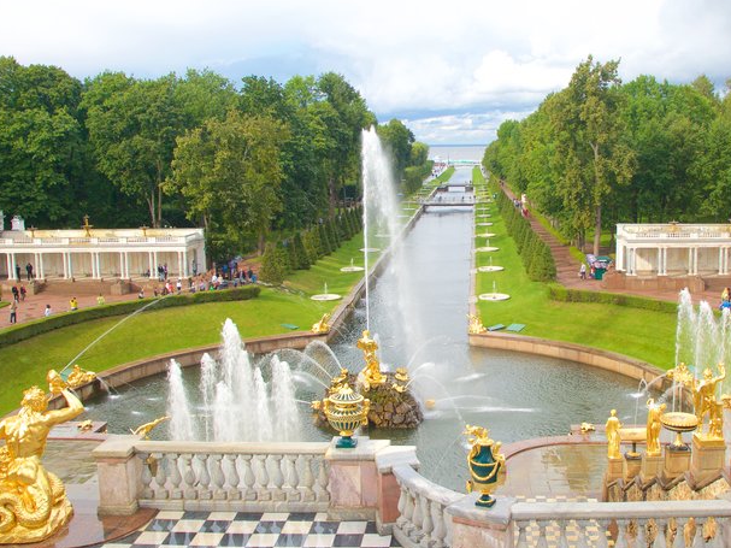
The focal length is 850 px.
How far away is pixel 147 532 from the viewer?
45.1 ft

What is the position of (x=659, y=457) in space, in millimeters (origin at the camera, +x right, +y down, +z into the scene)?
(6021, 3762, 16966)

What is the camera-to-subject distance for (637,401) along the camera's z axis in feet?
108

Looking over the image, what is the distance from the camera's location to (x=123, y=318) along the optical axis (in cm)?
4533

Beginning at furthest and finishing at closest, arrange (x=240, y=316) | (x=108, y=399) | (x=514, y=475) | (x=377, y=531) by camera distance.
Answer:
(x=240, y=316) > (x=108, y=399) > (x=514, y=475) > (x=377, y=531)

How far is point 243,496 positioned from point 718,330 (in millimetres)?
33480

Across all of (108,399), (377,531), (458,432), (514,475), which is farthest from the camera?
(108,399)

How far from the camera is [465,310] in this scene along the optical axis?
5195cm

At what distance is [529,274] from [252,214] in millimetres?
20137

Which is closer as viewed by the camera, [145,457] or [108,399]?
[145,457]

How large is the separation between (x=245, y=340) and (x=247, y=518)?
30357mm

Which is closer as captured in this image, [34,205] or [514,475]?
[514,475]

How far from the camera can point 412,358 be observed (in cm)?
4060

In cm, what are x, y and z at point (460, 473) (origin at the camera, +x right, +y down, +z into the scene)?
(284, 593, 2515)

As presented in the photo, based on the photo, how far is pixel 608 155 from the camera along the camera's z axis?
61469 millimetres

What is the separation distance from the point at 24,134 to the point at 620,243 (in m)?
44.8

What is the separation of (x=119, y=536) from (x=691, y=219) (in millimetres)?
61885

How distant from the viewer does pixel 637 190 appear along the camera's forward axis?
218 ft

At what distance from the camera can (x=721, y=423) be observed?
50.2 ft

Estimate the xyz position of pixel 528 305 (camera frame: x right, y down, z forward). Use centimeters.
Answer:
(948, 183, 4873)

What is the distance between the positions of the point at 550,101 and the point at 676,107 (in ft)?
47.2

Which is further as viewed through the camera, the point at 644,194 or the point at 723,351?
the point at 644,194

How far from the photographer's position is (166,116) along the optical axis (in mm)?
66088
